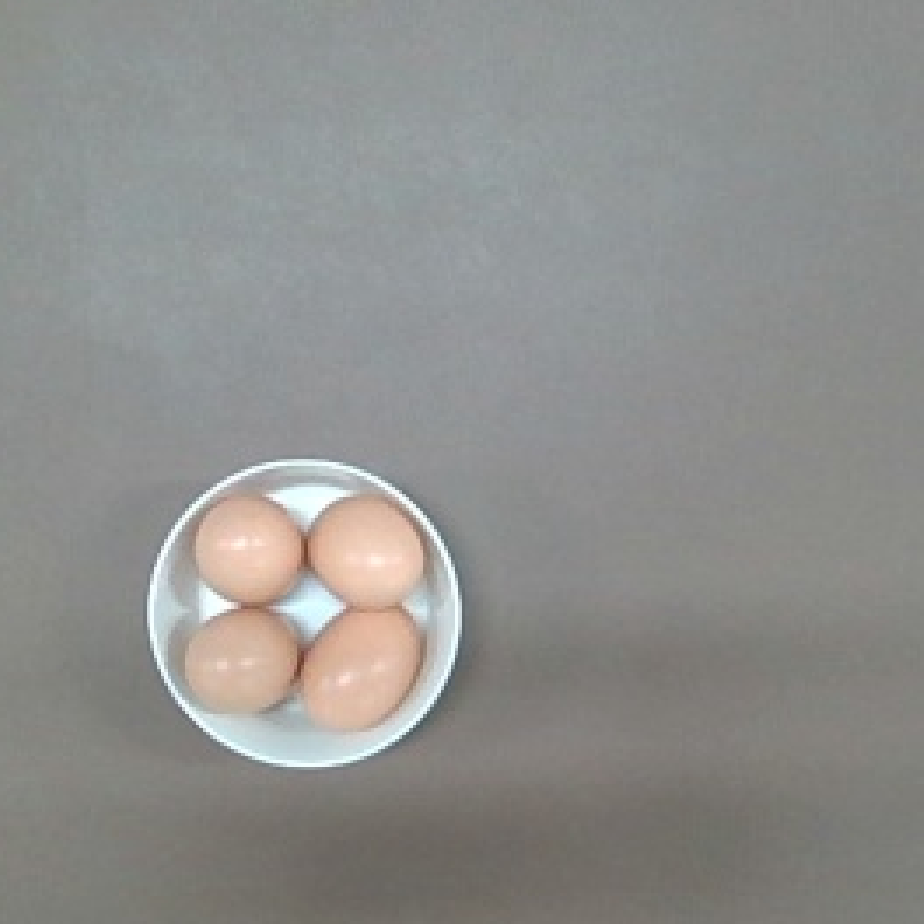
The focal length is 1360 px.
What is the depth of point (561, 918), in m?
0.579
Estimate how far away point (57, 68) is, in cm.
53.4
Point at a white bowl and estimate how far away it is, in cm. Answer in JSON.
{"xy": [285, 736], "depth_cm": 53.6}
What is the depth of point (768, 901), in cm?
57.7
